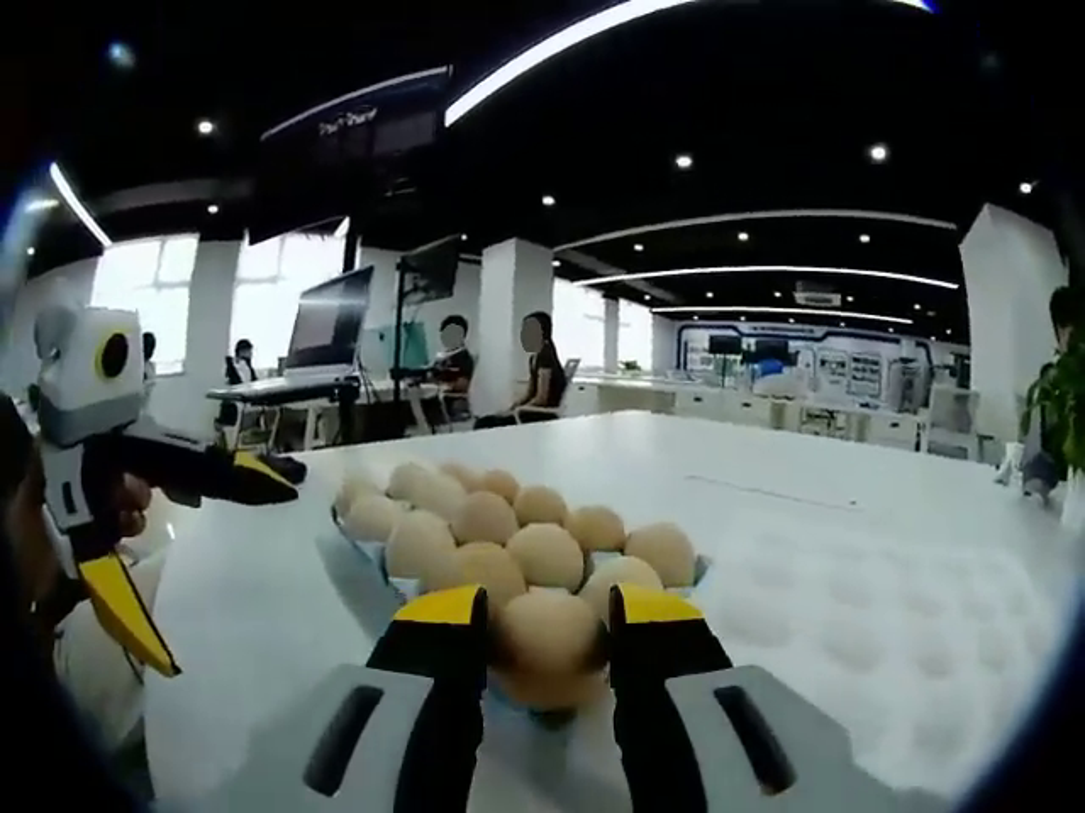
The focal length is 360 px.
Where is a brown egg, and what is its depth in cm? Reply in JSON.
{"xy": [484, 517], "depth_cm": 19.5}
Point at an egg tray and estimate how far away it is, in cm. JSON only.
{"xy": [409, 588], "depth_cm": 14.5}
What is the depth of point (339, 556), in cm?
21.9
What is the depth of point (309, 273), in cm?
345.4
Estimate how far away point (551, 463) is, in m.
0.521
